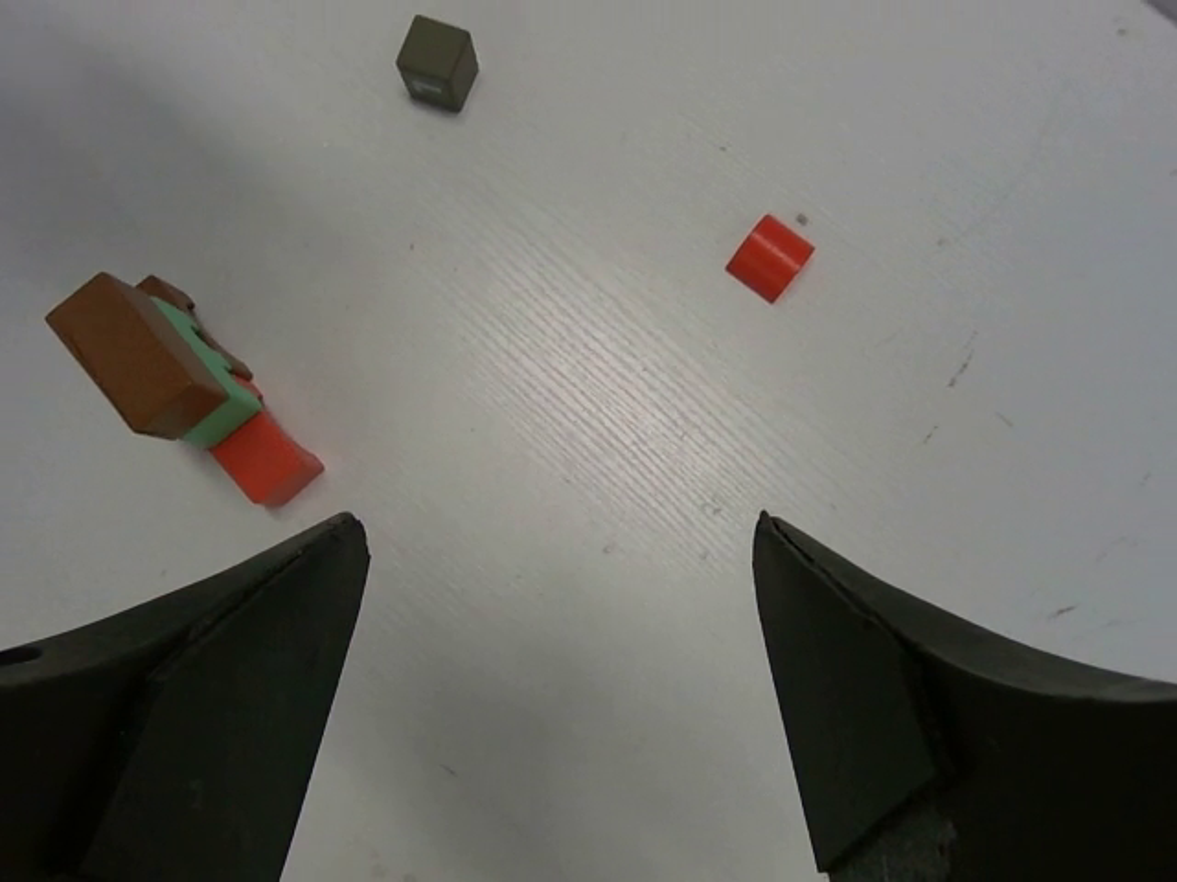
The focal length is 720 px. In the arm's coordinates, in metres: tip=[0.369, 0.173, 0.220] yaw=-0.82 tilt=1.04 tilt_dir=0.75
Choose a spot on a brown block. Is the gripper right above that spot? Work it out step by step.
Brown block: pixel (107, 322)
Going straight down, the gripper lands at: (575, 549)
Offset right in the picture: about -0.180 m
Offset up in the picture: about 0.084 m
Picture right, in the arm's axes = (cos(yaw), sin(yaw)) = (cos(-0.82), sin(-0.82)) = (0.682, -0.731)
Picture up, in the arm's axes = (-sin(yaw), cos(yaw)) = (0.731, 0.682)
Move = offset right * picture right + offset up * picture up = -0.180 * (0.682, -0.731) + 0.084 * (0.731, 0.682) = (-0.061, 0.189) m
New position = tip + move = (0.369, 0.173) + (-0.061, 0.189) = (0.308, 0.362) m
Length of the move = sqrt((-0.061)^2 + 0.189^2) = 0.199 m
Lined up (within 0.02 m)? 0.199 >= 0.02, so no
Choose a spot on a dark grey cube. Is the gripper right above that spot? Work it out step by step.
Dark grey cube: pixel (438, 63)
Going straight down, the gripper lands at: (575, 549)
Offset right in the picture: about -0.070 m
Offset up in the picture: about 0.236 m
Picture right, in the arm's axes = (cos(yaw), sin(yaw)) = (cos(-0.82), sin(-0.82)) = (0.682, -0.731)
Picture up, in the arm's axes = (-sin(yaw), cos(yaw)) = (0.731, 0.682)
Move = offset right * picture right + offset up * picture up = -0.070 * (0.682, -0.731) + 0.236 * (0.731, 0.682) = (0.125, 0.212) m
New position = tip + move = (0.369, 0.173) + (0.125, 0.212) = (0.494, 0.385) m
Length of the move = sqrt(0.125^2 + 0.212^2) = 0.246 m
Lined up (within 0.02 m)? 0.246 >= 0.02, so no
